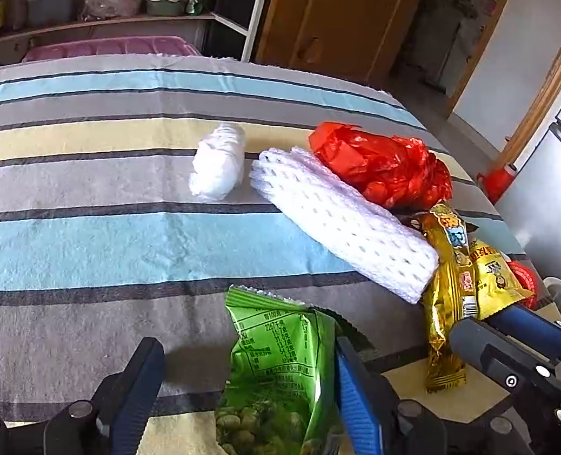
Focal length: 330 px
Operator: Say how much deeper the spot at x=436, y=79 sits than the spot at x=119, y=149. Use millimetres.
Robot: 2995 mm
Operator: Camera distance of the spot at x=79, y=142? Use millimetres.
Robot: 191 mm
Operator: Could you tell me how far apart the spot at x=72, y=35 and the spot at x=119, y=149 really are? Use millimetres.
Robot: 1068 mm
Operator: Would the spot at x=421, y=389 be more than 190 mm from the camera in this shot?
Robot: No
Operator: What is the Euclidean distance between the spot at x=436, y=79 and the spot at x=237, y=92? Use millimetres.
Robot: 3758 mm
Operator: i need the depth for the spot at x=237, y=92
Use millimetres.
Robot: 302 mm
Operator: Which is closer: the spot at x=307, y=184, the spot at x=72, y=35?
Robot: The spot at x=307, y=184
